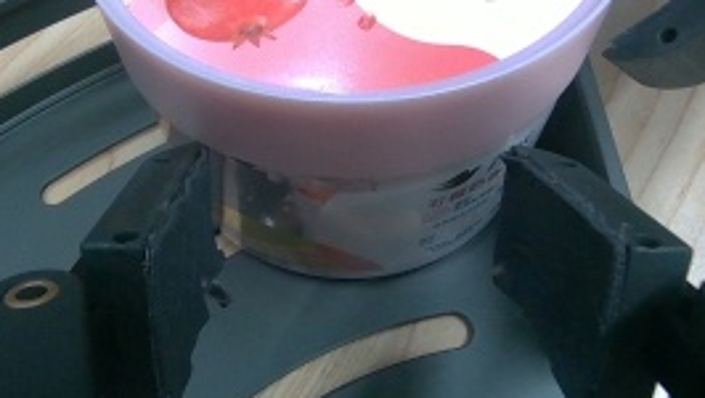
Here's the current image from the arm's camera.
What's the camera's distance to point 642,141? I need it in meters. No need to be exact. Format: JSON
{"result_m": 0.16}
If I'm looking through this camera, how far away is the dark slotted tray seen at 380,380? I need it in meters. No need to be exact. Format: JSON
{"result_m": 0.13}
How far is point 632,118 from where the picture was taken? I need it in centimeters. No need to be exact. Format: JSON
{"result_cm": 17}
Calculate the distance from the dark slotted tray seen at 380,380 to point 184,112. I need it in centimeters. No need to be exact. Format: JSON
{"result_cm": 8}
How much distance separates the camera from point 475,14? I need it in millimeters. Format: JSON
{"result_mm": 88}
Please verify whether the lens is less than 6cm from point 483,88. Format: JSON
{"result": false}
